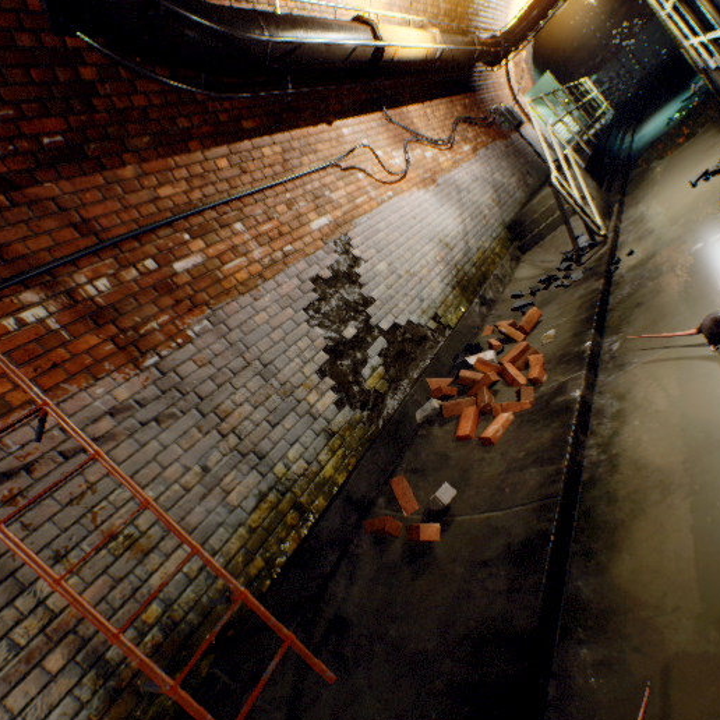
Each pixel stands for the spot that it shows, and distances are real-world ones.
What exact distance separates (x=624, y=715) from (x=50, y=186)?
3898 millimetres

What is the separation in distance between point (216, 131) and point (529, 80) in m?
14.1

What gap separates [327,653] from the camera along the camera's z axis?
7.59 ft

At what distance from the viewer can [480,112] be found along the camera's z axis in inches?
380

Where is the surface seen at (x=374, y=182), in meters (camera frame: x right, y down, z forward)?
(0.20, -2.24, 5.62)

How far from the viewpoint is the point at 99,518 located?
2.40m

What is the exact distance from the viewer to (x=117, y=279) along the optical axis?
3038 millimetres

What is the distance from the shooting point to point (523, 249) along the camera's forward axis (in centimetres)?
706

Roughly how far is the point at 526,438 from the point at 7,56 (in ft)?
13.1

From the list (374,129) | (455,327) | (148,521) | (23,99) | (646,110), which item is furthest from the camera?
(646,110)

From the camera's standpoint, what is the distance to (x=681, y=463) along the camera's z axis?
1.99 m

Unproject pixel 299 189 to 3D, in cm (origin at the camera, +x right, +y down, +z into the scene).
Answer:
(-61, -175, 461)

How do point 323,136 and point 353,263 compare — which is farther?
point 323,136

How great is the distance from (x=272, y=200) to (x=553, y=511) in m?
3.57

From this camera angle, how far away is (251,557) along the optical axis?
8.95ft

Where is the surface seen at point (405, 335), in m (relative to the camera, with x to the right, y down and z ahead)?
(0.48, -0.25, 4.57)

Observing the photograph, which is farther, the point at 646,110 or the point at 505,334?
the point at 646,110

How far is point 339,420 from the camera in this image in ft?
11.7

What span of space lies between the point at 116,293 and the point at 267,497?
165cm

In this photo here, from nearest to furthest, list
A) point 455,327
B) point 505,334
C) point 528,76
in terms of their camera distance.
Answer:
1. point 505,334
2. point 455,327
3. point 528,76

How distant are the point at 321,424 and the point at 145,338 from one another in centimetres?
136

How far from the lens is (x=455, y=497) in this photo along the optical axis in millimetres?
2913

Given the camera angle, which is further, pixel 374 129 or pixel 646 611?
pixel 374 129
